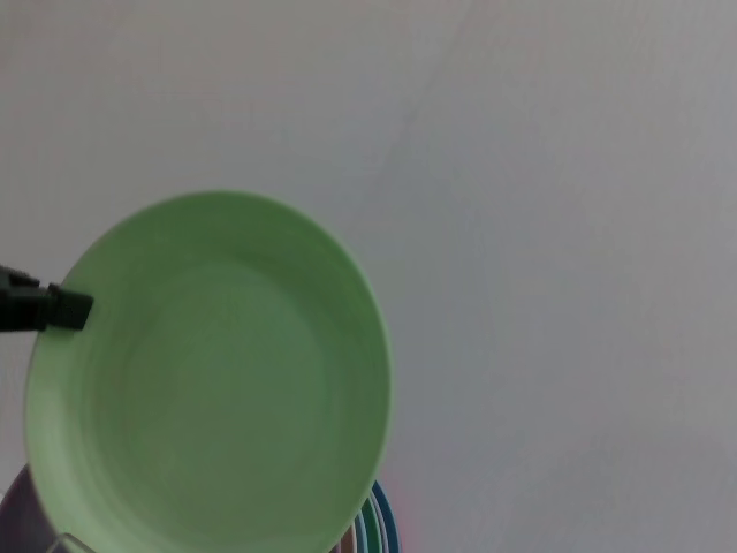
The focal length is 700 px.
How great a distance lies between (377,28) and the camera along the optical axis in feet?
2.419

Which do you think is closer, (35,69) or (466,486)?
(466,486)

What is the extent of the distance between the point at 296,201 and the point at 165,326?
0.364 m

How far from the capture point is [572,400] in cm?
55.7

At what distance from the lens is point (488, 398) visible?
1.878ft

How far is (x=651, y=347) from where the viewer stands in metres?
0.559

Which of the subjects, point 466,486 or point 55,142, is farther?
point 55,142

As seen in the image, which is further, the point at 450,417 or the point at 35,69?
the point at 35,69

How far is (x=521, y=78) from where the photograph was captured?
0.685 m

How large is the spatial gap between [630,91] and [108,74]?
53.3cm

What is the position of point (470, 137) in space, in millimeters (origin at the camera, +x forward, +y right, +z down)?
(674, 91, -136)

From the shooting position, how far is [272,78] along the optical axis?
736 millimetres

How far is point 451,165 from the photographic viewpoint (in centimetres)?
66.8

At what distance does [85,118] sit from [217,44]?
15.8cm

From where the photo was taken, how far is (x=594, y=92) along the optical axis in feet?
2.166

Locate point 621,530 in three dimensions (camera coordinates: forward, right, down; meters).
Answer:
(0.513, 0.178, 0.184)

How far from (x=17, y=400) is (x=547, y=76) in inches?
22.56

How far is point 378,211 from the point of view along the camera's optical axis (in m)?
0.665

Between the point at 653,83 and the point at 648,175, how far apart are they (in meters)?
0.097

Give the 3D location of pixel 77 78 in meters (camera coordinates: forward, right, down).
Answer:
(0.754, -0.320, -0.213)

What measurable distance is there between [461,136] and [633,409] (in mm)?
298
